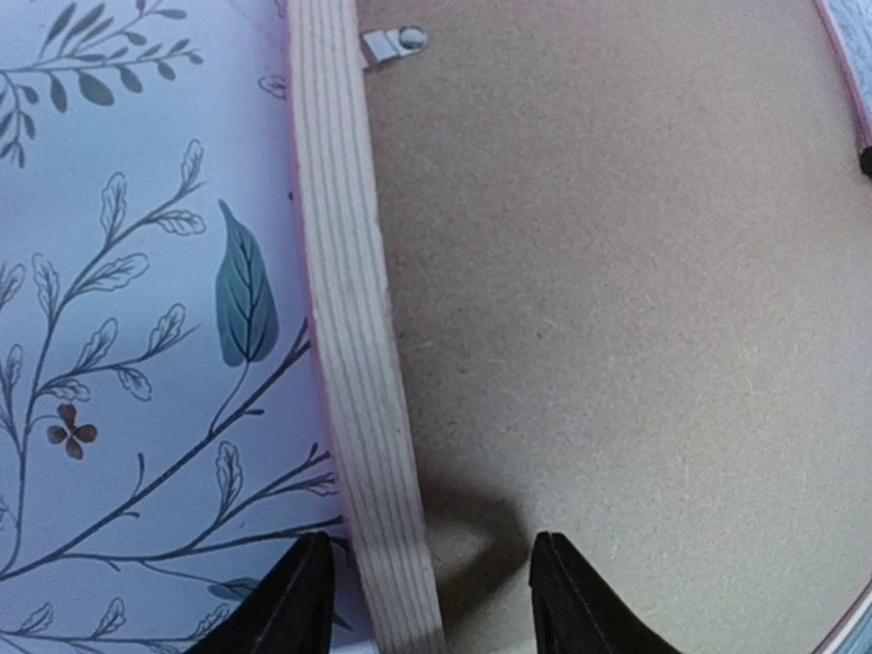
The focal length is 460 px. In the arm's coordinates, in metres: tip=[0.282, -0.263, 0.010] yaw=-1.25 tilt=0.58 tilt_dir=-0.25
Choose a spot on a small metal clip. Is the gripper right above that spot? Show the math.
Small metal clip: at (383, 47)
Spot straight below the gripper: (433, 555)
Error right in the picture ≈ -0.012 m
Error up in the picture ≈ 0.112 m
Picture right, in the arm's axes = (cos(yaw), sin(yaw)) = (cos(-1.25), sin(-1.25)) = (0.315, -0.949)
Picture up, in the arm's axes = (-sin(yaw), cos(yaw)) = (0.949, 0.315)
Move = error right × picture right + error up × picture up = -0.012 × (0.315, -0.949) + 0.112 × (0.949, 0.315) = (0.103, 0.047) m
New position = tip + move = (0.282, -0.263) + (0.103, 0.047) = (0.385, -0.216) m
Distance to move = √(0.103² + 0.047²) = 0.113 m
Lined up (within 0.02 m)? 0.113 ≥ 0.02, so no
